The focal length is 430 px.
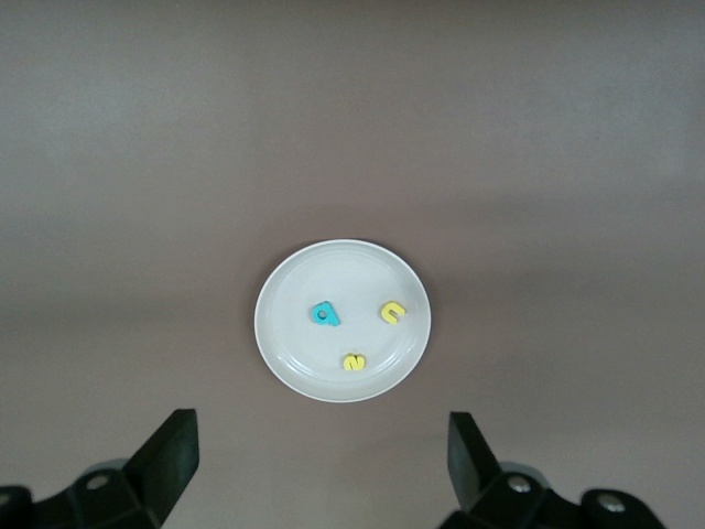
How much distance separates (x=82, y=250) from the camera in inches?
18.23

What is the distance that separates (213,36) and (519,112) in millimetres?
323

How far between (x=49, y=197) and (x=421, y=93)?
407 millimetres

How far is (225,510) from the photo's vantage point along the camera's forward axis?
56.4cm

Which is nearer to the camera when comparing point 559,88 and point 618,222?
point 559,88

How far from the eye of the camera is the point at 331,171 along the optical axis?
45.7 cm

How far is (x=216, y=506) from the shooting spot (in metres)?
0.56

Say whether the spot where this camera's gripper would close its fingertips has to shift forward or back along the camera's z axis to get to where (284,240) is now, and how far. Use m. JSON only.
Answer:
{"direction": "forward", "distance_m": 0.311}

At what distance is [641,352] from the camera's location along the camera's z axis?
537mm

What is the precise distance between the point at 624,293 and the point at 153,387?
58.2cm

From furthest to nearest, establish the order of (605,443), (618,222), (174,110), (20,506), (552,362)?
(605,443), (552,362), (618,222), (174,110), (20,506)

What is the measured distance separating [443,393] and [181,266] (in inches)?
13.82

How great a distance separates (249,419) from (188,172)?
0.30 meters

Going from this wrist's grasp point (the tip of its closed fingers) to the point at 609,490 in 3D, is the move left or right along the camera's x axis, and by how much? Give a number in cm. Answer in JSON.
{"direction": "right", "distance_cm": 7.1}

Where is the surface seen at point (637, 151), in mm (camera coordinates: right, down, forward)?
(315, -128, 471)

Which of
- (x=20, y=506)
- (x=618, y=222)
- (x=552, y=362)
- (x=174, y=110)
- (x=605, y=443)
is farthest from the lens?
(x=605, y=443)

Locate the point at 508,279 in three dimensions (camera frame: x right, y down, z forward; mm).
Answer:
(180, 15, 502)

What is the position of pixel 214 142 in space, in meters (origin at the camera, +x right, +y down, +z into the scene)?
(-0.147, -0.129, 0.442)

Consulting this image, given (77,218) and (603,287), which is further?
(603,287)

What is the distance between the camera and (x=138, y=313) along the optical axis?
48.6cm

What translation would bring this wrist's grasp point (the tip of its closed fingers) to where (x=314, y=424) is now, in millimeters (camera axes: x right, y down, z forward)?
(-41, 141, 374)

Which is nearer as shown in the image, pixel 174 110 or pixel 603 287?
pixel 174 110

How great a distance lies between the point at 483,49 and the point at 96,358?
55.1cm

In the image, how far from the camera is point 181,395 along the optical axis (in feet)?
1.69

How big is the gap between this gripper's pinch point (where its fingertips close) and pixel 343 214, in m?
0.33

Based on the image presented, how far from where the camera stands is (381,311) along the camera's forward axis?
495 millimetres

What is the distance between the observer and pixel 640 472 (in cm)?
58.5
